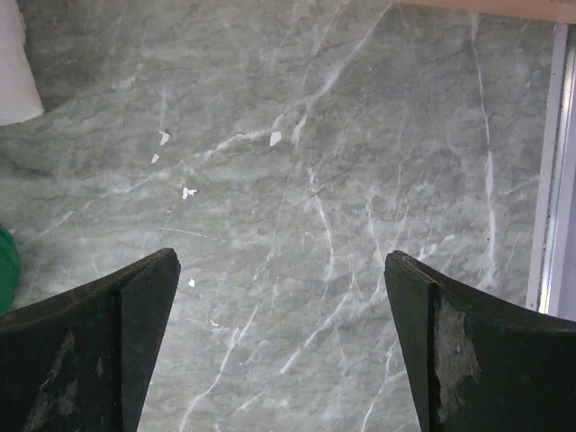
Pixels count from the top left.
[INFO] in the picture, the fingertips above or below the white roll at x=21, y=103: Below.
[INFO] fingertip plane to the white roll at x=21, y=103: 119 millimeters.
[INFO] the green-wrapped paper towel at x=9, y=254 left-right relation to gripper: Left.
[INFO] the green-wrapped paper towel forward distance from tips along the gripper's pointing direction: 53 millimeters.
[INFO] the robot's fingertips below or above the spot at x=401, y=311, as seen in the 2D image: Above.
